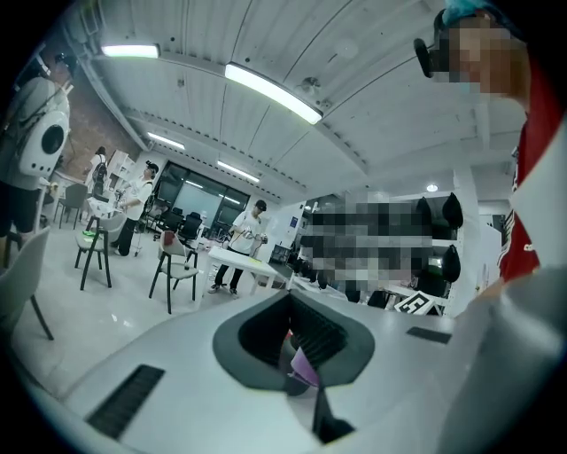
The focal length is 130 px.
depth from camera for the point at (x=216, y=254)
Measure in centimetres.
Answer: approximately 137.6 cm
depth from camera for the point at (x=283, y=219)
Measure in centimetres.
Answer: approximately 505.8 cm
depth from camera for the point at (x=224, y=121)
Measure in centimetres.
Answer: approximately 205.0 cm
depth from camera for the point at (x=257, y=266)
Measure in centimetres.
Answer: approximately 156.2 cm
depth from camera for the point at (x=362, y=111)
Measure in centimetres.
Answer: approximately 124.6 cm
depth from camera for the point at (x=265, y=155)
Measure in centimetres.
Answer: approximately 290.7 cm
